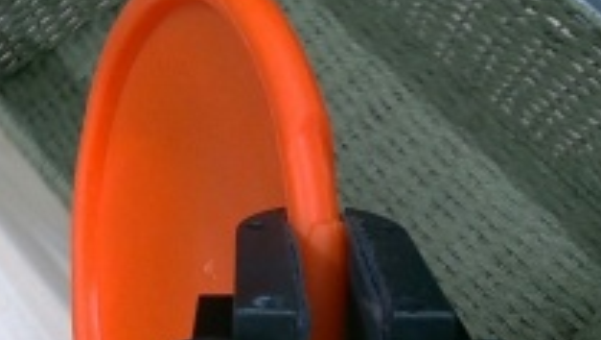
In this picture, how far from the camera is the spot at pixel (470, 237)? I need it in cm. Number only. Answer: 41.0
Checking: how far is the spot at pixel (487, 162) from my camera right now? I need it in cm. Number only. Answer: 43.0
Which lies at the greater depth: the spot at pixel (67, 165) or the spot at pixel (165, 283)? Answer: spot at pixel (67, 165)
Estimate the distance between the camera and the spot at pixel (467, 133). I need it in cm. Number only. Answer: 43.7
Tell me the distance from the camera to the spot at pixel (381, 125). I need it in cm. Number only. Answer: 43.6
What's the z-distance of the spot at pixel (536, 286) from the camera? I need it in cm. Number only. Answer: 40.2
